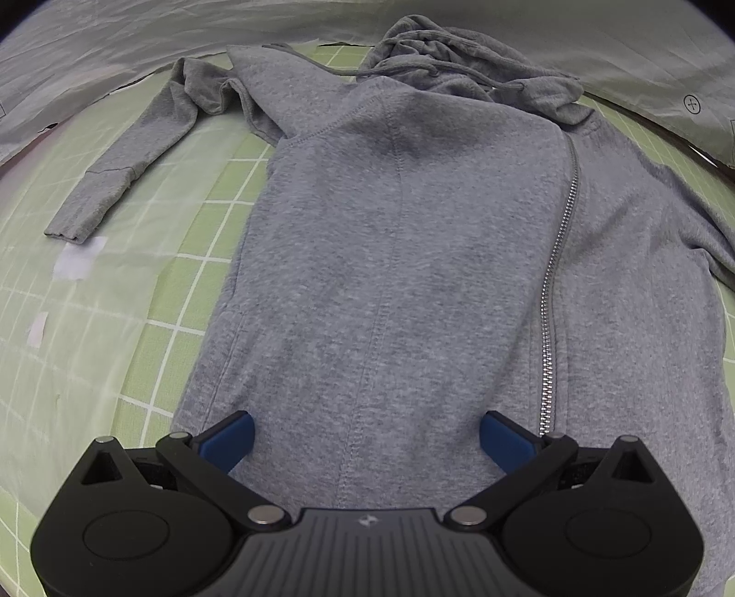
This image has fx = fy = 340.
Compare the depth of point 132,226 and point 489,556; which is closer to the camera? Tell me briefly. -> Comparing point 132,226 with point 489,556, the nearer to the camera is point 489,556.
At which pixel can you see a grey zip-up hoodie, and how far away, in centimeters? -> 391,257, 16.6 cm
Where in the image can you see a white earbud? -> I don't see the white earbud anywhere in the frame.
